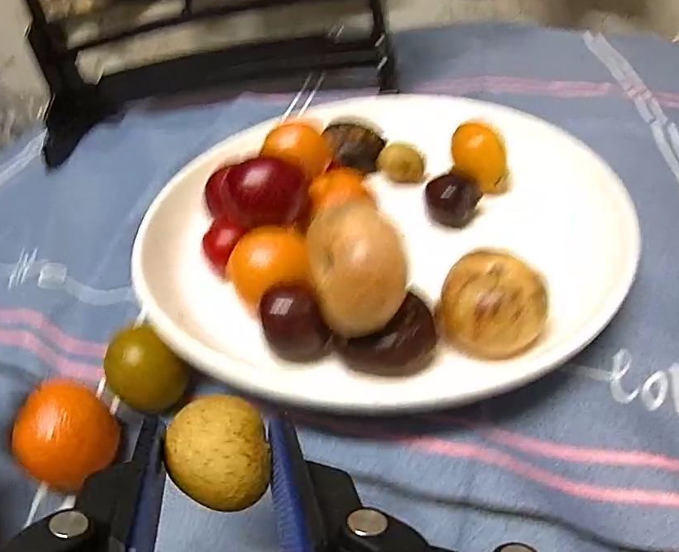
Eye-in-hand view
depth at the small yellow-brown fruit at (217, 450) = 102 mm
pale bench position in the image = pale bench not found
lens-to-green fruit at (144, 368) distance = 185 mm
